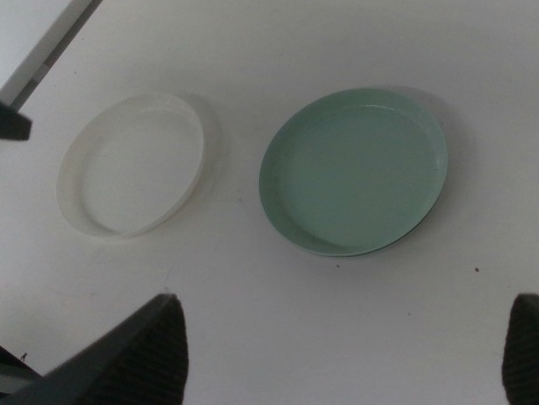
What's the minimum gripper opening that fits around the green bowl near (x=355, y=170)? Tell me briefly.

187 mm

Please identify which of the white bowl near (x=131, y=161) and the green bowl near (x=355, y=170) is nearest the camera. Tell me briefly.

It looks like the green bowl is nearer.

